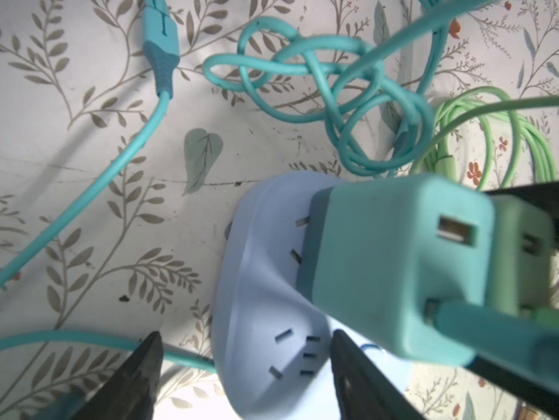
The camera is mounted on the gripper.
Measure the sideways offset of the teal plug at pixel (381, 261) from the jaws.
3.4 centimeters right, roughly.

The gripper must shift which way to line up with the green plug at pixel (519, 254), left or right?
From what I can see, right.

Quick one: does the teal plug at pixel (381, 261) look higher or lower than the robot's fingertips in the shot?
In the shot, the teal plug at pixel (381, 261) appears higher than the robot's fingertips.

